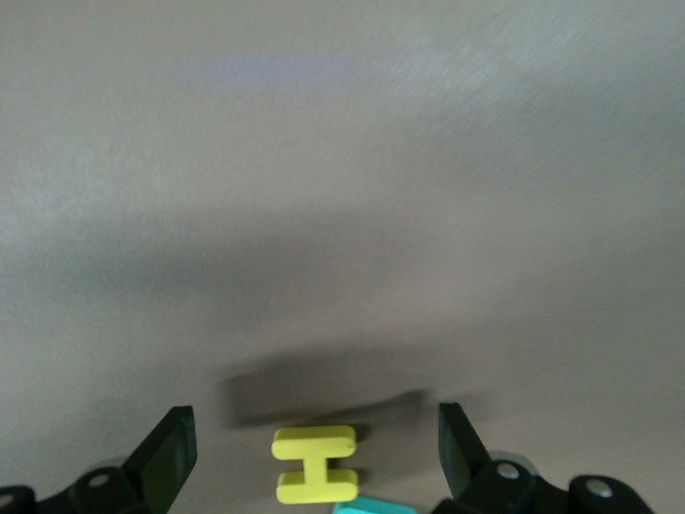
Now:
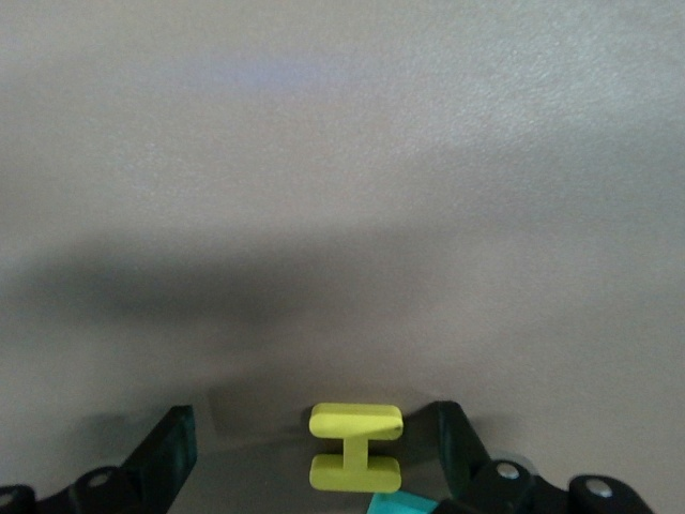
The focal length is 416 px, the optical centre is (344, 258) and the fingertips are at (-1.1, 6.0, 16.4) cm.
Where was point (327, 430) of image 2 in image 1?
[288, 453]
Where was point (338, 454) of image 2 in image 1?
[300, 471]
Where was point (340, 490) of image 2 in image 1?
[304, 503]
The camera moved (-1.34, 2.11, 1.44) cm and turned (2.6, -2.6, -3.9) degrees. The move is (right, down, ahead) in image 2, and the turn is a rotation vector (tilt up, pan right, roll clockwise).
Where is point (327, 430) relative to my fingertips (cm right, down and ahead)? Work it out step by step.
Match in image 1: (288, 453)
Lens distortion: small
Corrected for the turn = (288, 453) rotated by (-2.6, 2.6, 3.9) degrees = (292, 472)
Disparity in y = 472 − 430 = 42 px
Pixels from centre = 472 − 258 = 214 px
Depth = (focal length × move down − pixels from centre × move ahead) / disparity = (416 × 2.11 − 214 × 1.44) / 42 = (877.76 − 308.16) / 42 = 569.6 / 42 = 13.6 cm
Right of the camera = (x − centre x) × depth / focal length = (327 − 344) × 13.6 / 416 = -0.6 cm
Down from the camera = (y − centre y) × depth / focal length = (430 − 258) × 13.6 / 416 = 5.6 cm
From the fingertips = (right, down, depth) − fingertips = (-0.6, 5.6, 13.6) − (-1.1, 6.0, 16.4) = (0.5, -0.4, -2.8) cm
Between the fingers? maybe
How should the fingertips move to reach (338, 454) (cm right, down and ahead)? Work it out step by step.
Match in image 1: (300, 471)
Lens distortion: small
Corrected for the turn = (300, 471) rotated by (-2.6, 2.6, 3.9) degrees = (303, 491)
Disparity in y = 491 − 454 = 37 px
Pixels from centre = 491 − 258 = 233 px
Depth = (focal length × move down − pixels from centre × move ahead) / disparity = (416 × 2.11 − 233 × 1.44) / 37 = (877.76 − 335.52) / 37 = 542.24 / 37 = 14.7 cm
Right of the camera = (x − centre x) × depth / focal length = (338 − 344) × 14.7 / 416 = -0.2 cm
Down from the camera = (y − centre y) × depth / focal length = (454 − 258) × 14.7 / 416 = 6.9 cm
From the fingertips = (right, down, depth) − fingertips = (-0.2, 6.9, 14.7) − (-1.1, 6.0, 16.4) = (0.9, 0.9, -1.7) cm
Between the fingers? yes
